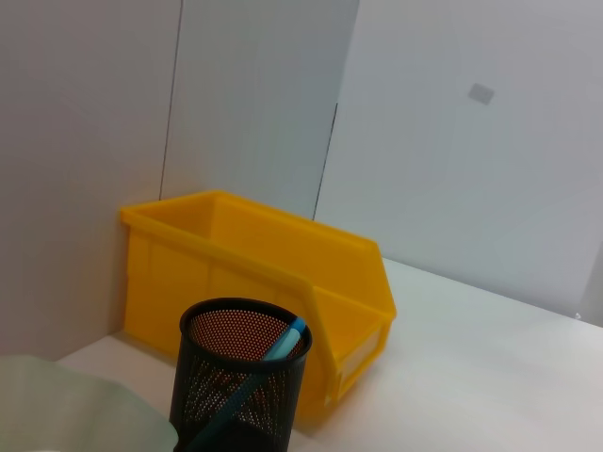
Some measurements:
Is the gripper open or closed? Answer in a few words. Can't tell from this view
Check if the yellow bin @ 254,274 is closer to camera than pixel 546,49. True or false? true
Pixel 69,129 closer than pixel 250,192? True or false? true
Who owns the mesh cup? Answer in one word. Unknown
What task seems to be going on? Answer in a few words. Possibly handling a pen and mesh cup
is pixel 296,63 further away than 18 inches from cam
True or false? true
